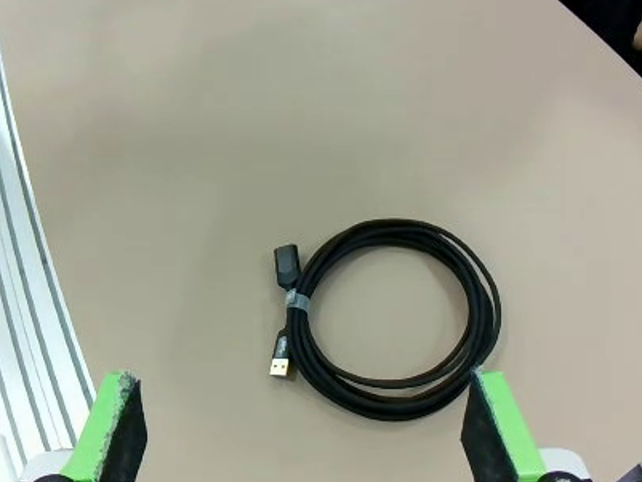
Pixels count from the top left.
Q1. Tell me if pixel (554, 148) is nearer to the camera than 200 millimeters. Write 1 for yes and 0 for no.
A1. 0

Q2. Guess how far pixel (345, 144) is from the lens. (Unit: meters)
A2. 0.497 meters

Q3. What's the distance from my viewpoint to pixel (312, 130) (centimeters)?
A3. 50.5 centimeters

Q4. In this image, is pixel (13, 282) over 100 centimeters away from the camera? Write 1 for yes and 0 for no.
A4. 0

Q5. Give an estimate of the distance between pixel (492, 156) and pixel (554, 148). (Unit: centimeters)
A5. 6.4 centimeters

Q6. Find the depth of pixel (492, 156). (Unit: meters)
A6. 0.490 meters

